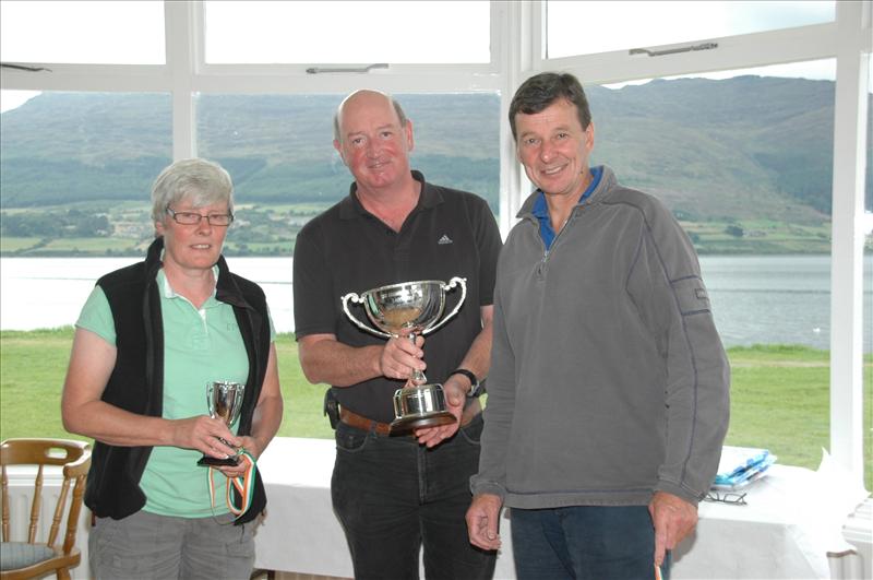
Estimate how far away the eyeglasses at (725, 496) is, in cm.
304.1
